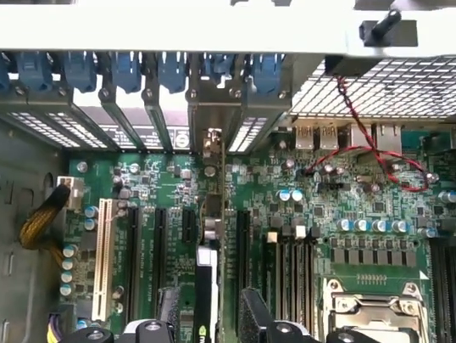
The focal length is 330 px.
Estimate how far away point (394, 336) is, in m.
0.232
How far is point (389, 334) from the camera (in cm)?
23.2
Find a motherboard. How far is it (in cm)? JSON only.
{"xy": [338, 250], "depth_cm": 24.3}
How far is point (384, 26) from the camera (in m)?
0.108
